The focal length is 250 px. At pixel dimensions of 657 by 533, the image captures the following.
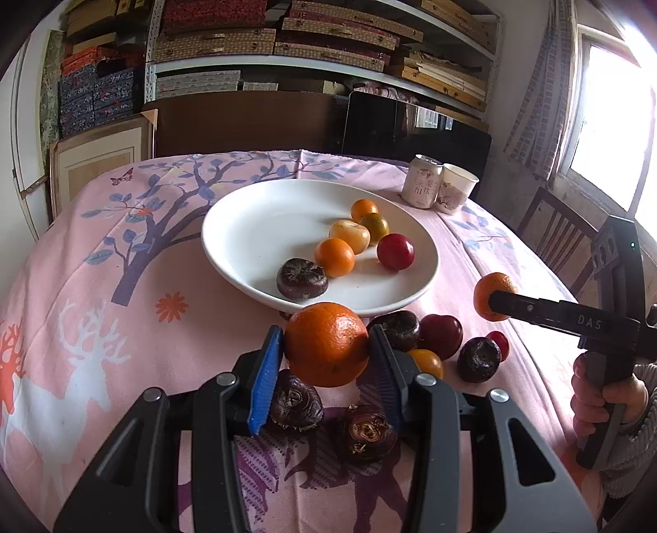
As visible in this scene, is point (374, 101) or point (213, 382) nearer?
point (213, 382)

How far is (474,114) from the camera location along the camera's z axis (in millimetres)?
1163

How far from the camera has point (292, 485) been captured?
109 millimetres

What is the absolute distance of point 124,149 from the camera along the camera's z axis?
0.737 meters

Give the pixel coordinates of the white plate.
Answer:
(246, 222)

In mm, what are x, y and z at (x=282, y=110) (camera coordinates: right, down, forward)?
(-187, -704, 946)

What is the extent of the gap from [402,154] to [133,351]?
129.5 centimetres

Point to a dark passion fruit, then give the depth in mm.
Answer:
(302,279), 197 mm

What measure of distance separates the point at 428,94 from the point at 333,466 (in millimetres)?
1525

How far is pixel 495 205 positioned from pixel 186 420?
1748 millimetres

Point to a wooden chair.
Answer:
(554, 238)

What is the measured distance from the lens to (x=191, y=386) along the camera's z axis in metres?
0.145

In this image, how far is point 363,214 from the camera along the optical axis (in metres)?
0.308

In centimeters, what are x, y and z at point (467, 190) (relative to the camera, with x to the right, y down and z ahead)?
(25.7, -14.5, 39.0)

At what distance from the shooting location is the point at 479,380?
0.167 metres

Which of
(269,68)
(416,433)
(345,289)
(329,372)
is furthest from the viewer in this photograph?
(269,68)

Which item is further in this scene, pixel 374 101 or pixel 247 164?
pixel 374 101

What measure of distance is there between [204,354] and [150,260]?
0.138 m

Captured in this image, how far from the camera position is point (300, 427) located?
0.402 feet

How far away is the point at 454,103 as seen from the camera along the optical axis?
108.9 cm
